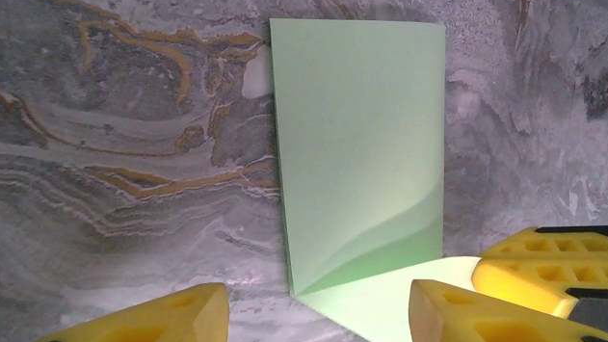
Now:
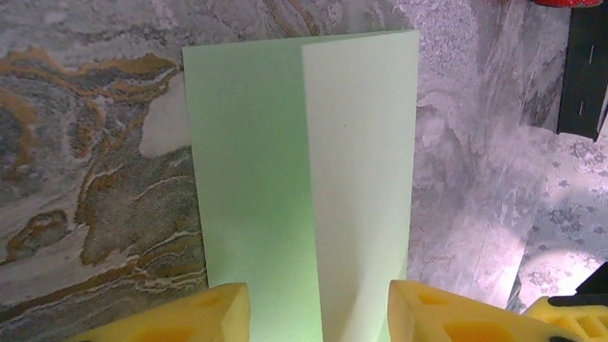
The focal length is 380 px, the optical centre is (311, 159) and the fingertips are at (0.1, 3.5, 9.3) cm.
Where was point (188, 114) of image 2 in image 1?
[269, 71]
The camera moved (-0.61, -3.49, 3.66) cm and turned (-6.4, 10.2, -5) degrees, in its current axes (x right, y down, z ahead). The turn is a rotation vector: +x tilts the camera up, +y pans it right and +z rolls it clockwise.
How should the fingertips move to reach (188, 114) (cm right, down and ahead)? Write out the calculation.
Same point in image 1: (269, 71)
Lens distortion: small
Without the rotation = (269, 71) rotated by (6.4, -10.2, 5) degrees = (206, 14)
Parallax in y = 14 - 114 = -100 px
Pixels from centre = 14 - 159 = -145 px
Depth = (focal length * move down - pixels from centre * move ahead) / parallax = (380 * (-3.49) - (-145) * 3.66) / (-100) = (-1326.2 - (-530.7)) / (-100) = -795.5 / (-100) = 8.0 cm
Right of the camera = (x - centre x) * depth / focal length = (188 - 311) * 8.0 / 380 = -2.6 cm
Down from the camera = (y - centre y) * depth / focal length = (114 - 159) * 8.0 / 380 = -0.9 cm
Offset = (right, down, depth) - fingertips = (-2.6, -0.9, 8.0) - (0.1, 3.5, 9.3) = (-2.7, -4.4, -1.3) cm
Between the fingers? no
